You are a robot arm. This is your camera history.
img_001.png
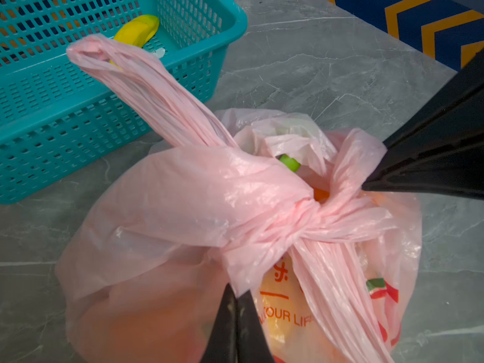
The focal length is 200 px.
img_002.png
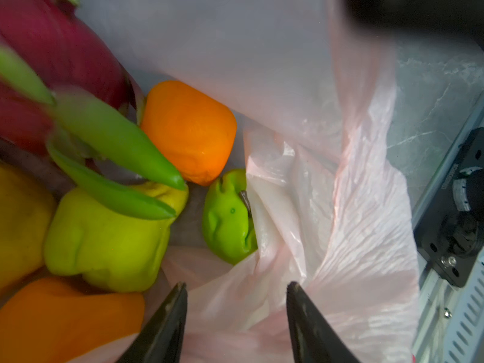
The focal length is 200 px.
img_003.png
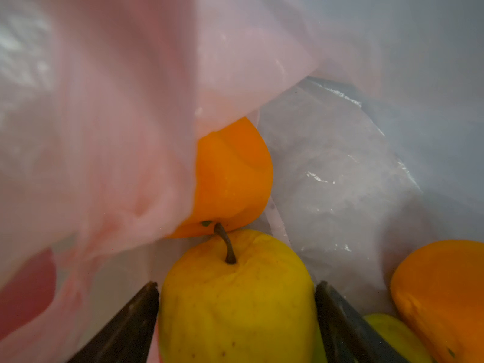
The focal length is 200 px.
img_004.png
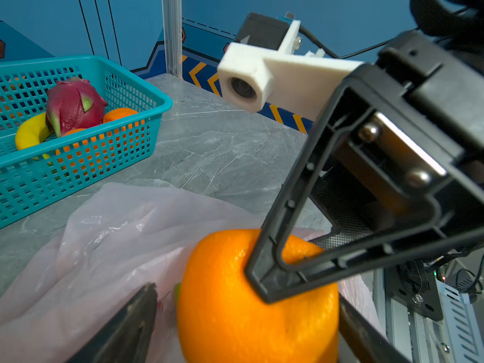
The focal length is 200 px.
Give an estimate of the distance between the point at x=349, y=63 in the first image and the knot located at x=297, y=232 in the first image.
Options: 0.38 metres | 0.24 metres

0.38 metres

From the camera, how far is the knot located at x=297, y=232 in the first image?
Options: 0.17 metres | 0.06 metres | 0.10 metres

0.10 metres

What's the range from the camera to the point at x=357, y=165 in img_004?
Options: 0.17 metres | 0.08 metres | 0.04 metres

0.08 metres

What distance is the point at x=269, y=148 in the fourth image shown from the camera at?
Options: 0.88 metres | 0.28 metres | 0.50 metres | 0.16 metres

0.50 metres

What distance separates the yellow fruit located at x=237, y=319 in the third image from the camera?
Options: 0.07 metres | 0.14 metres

0.07 metres

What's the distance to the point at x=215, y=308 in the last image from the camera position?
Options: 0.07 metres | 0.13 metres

0.07 metres

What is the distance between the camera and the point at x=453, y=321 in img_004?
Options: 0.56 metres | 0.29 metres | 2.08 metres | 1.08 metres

0.29 metres

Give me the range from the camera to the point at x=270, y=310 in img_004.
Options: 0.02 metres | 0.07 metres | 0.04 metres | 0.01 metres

0.07 metres

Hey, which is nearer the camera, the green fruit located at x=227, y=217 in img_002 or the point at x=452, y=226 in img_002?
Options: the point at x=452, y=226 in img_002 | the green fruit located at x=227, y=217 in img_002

the green fruit located at x=227, y=217 in img_002

